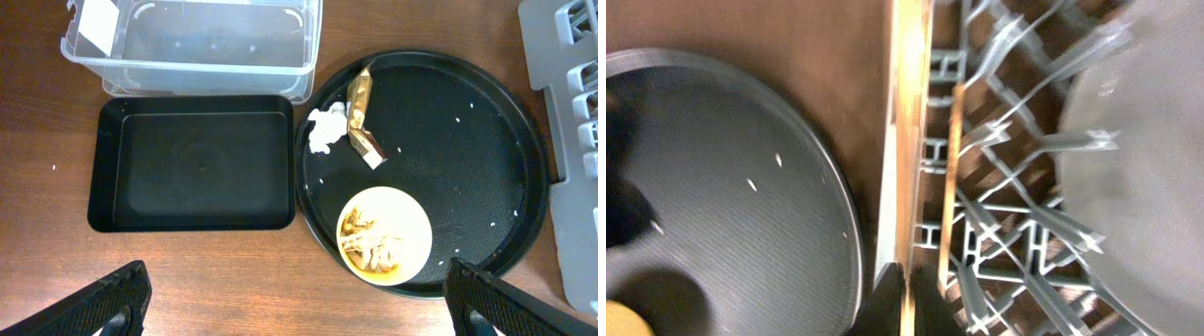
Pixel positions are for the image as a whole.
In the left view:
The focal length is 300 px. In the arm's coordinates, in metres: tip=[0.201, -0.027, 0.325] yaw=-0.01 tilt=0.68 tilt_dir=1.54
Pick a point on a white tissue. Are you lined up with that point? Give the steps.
White tissue: at (325, 128)
Spot straight below the gripper: (294, 247)
Error right in the picture ~ 0.043 m
Error up in the picture ~ 0.166 m
Picture right, in the arm's axes = (cos(yaw), sin(yaw)) = (cos(-0.01), sin(-0.01)) = (1.000, -0.010)
Picture up, in the arm's axes = (-sin(yaw), cos(yaw)) = (0.010, 1.000)
Move = error right * picture right + error up * picture up = 0.043 * (1.000, -0.010) + 0.166 * (0.010, 1.000) = (0.045, 0.166) m
New position = tip + move = (0.201, -0.027) + (0.045, 0.166) = (0.246, 0.139) m
Length of the move = sqrt(0.045**2 + 0.166**2) = 0.172 m
Lined up (within 0.02 m)? 0.172 >= 0.02, so no
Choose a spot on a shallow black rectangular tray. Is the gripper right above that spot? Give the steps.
Shallow black rectangular tray: at (191, 164)
Spot straight below the gripper: (294, 247)
Error right in the picture ~ -0.152 m
Error up in the picture ~ 0.117 m
Picture right, in the arm's axes = (cos(yaw), sin(yaw)) = (cos(-0.01), sin(-0.01)) = (1.000, -0.010)
Picture up, in the arm's axes = (-sin(yaw), cos(yaw)) = (0.010, 1.000)
Move = error right * picture right + error up * picture up = -0.152 * (1.000, -0.010) + 0.117 * (0.010, 1.000) = (-0.151, 0.119) m
New position = tip + move = (0.201, -0.027) + (-0.151, 0.119) = (0.050, 0.092) m
Length of the move = sqrt((-0.151)**2 + 0.119**2) = 0.192 m
Lined up (within 0.02 m)? 0.192 >= 0.02, so no
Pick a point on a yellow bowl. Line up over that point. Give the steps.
Yellow bowl: at (383, 233)
Spot straight below the gripper: (294, 247)
Error right in the picture ~ 0.122 m
Error up in the picture ~ 0.020 m
Picture right, in the arm's axes = (cos(yaw), sin(yaw)) = (cos(-0.01), sin(-0.01)) = (1.000, -0.010)
Picture up, in the arm's axes = (-sin(yaw), cos(yaw)) = (0.010, 1.000)
Move = error right * picture right + error up * picture up = 0.122 * (1.000, -0.010) + 0.020 * (0.010, 1.000) = (0.122, 0.019) m
New position = tip + move = (0.201, -0.027) + (0.122, 0.019) = (0.323, -0.008) m
Length of the move = sqrt(0.122**2 + 0.019**2) = 0.123 m
Lined up before moving (within 0.02 m)? 0.123 >= 0.02, so no
